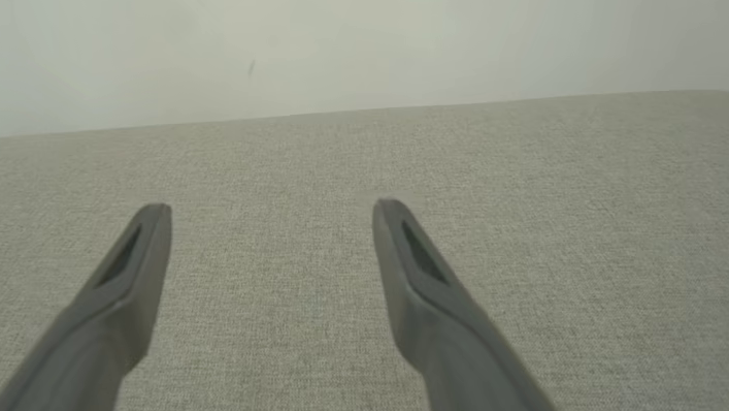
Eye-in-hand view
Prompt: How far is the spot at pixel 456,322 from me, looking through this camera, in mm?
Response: approx. 80 mm

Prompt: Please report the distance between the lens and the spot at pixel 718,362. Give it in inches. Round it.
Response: approx. 8 in

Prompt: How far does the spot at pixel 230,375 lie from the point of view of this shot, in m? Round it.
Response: approx. 0.20 m

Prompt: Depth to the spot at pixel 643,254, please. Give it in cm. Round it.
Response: approx. 27 cm

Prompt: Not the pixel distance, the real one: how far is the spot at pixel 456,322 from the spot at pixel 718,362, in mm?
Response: approx. 187 mm

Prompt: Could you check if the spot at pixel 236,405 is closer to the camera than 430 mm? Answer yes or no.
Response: yes

